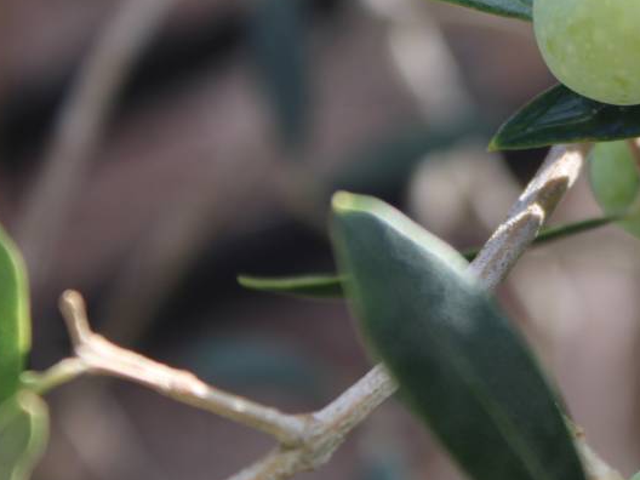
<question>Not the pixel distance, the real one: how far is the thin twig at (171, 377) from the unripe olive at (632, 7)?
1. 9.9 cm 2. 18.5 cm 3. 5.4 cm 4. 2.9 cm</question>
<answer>3.</answer>
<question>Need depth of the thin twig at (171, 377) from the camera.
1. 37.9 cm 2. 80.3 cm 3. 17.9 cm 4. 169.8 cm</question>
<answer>3.</answer>
